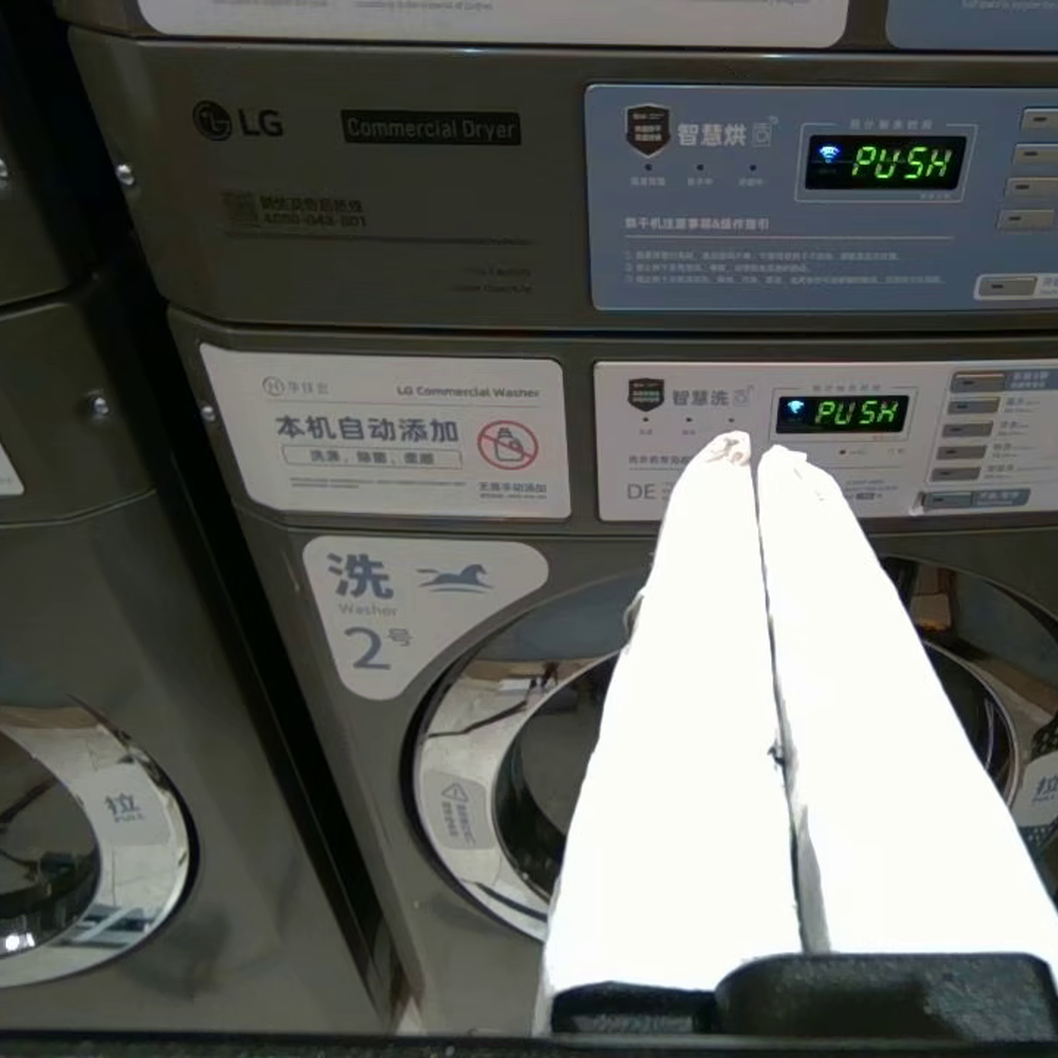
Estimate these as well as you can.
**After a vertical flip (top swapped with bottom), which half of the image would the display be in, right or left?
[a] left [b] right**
b

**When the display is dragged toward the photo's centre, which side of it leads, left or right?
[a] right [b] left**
b

